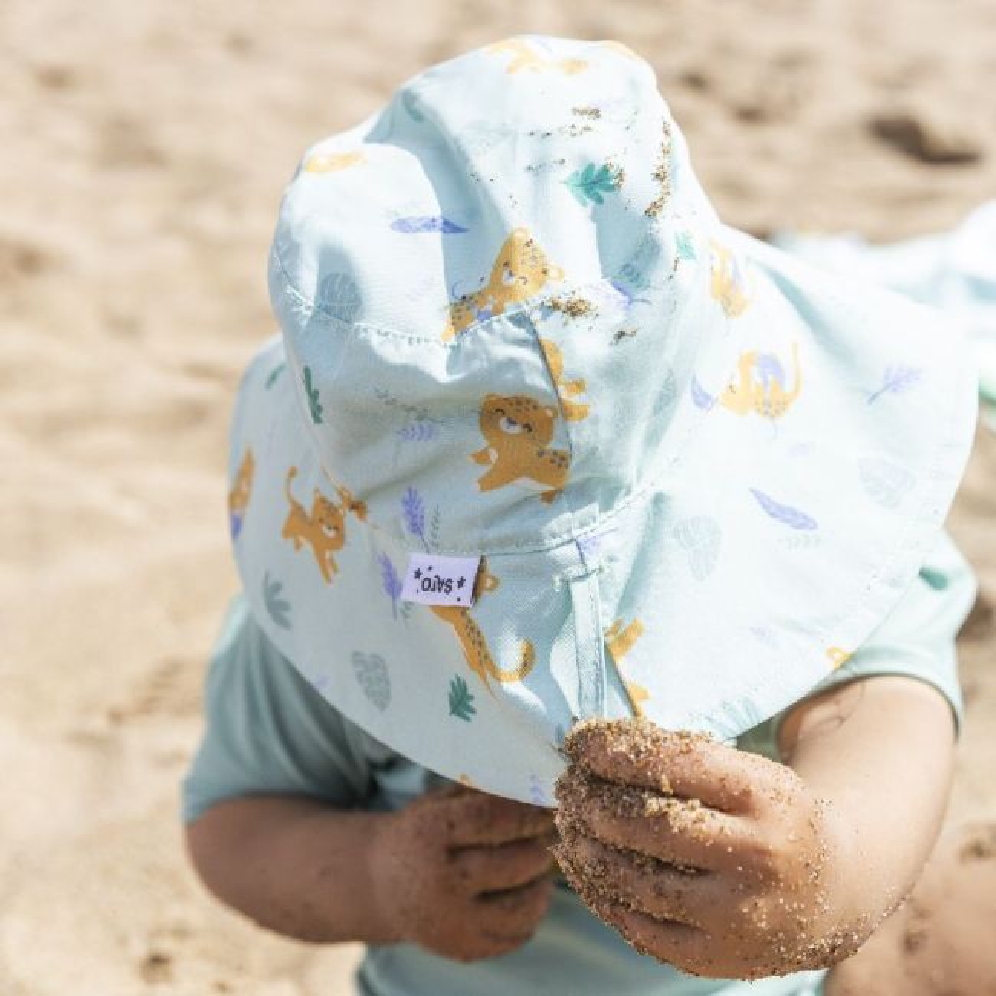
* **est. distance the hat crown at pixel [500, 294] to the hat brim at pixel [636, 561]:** 10.8 cm
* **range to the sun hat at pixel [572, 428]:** 84.6 cm
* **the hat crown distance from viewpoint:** 85.2 cm
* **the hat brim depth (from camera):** 87.3 cm
